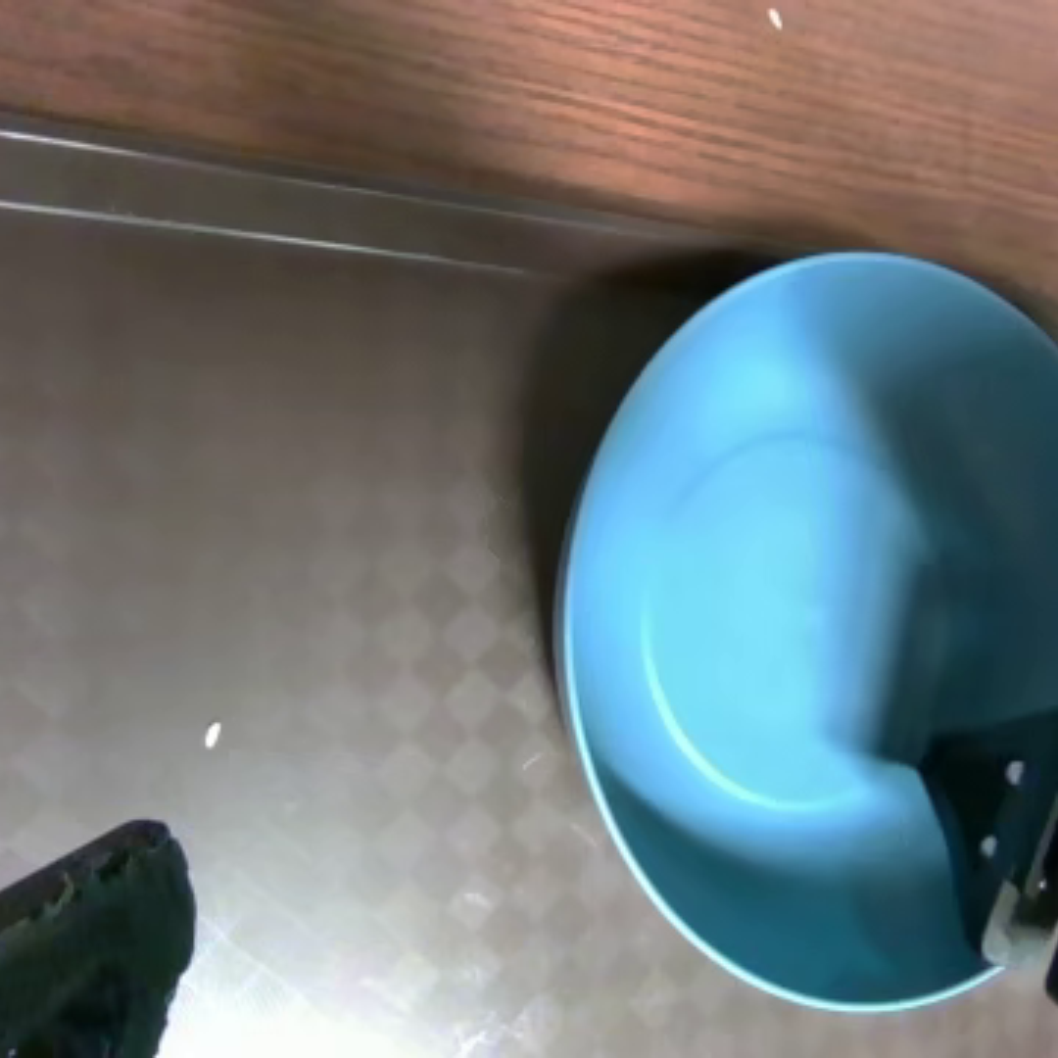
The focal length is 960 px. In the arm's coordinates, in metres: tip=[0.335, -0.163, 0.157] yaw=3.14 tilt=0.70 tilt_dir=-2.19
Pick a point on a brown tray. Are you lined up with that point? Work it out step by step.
Brown tray: pixel (142, 415)
Where the gripper would land if lowered straight down: (334, 715)
Gap right in the picture ≈ -0.048 m
Gap up in the picture ≈ 0.072 m
Picture right, in the arm's axes = (cos(yaw), sin(yaw)) = (cos(3.14), sin(3.14)) = (-1.000, 0.002)
Picture up, in the arm's axes = (-sin(yaw), cos(yaw)) = (-0.002, -1.000)
Move = gap right · picture right + gap up · picture up = -0.048 · (-1.000, 0.002) + 0.072 · (-0.002, -1.000) = (0.048, -0.072) m
New position = tip + move = (0.335, -0.163) + (0.048, -0.072) = (0.383, -0.235) m
Distance to move = √(0.048² + (-0.072)²) = 0.087 m
Lined up (within 0.02 m)? 0.087 ≥ 0.02, so no
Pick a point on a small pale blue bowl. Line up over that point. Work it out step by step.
Small pale blue bowl: pixel (862, 586)
Where the gripper would land if lowered straight down: (334, 715)
Gap right in the picture ≈ 0.164 m
Gap up in the picture ≈ 0.036 m
Picture right, in the arm's axes = (cos(yaw), sin(yaw)) = (cos(3.14), sin(3.14)) = (-1.000, 0.002)
Picture up, in the arm's axes = (-sin(yaw), cos(yaw)) = (-0.002, -1.000)
Move = gap right · picture right + gap up · picture up = 0.164 · (-1.000, 0.002) + 0.036 · (-0.002, -1.000) = (-0.164, -0.036) m
New position = tip + move = (0.335, -0.163) + (-0.164, -0.036) = (0.171, -0.199) m
Distance to move = √((-0.164)² + (-0.036)²) = 0.168 m
Already lined up (within 0.02 m)? 0.168 ≥ 0.02, so no
